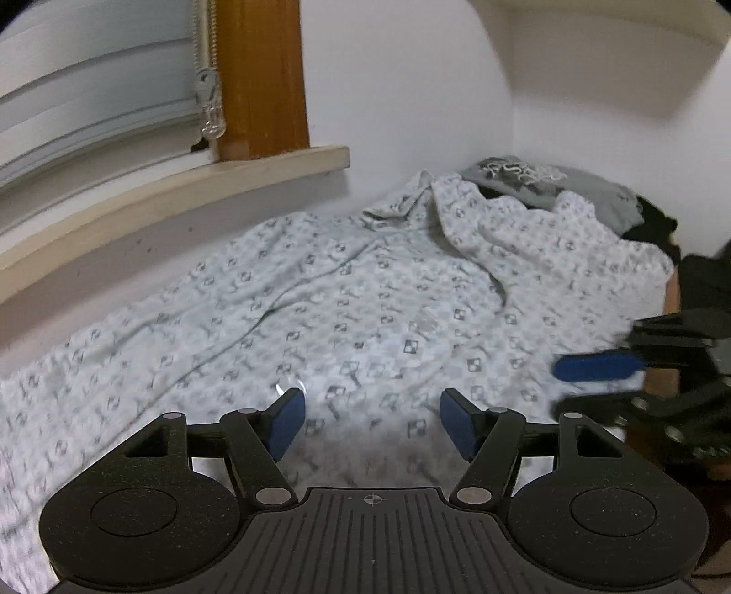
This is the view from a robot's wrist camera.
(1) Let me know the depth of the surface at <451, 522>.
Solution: 49 mm
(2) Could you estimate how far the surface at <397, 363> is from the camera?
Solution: 212 mm
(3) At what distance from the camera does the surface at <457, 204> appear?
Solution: 363 mm
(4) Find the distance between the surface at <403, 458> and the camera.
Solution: 157 mm
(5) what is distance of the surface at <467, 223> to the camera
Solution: 364 mm
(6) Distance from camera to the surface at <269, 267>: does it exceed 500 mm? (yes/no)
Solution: no
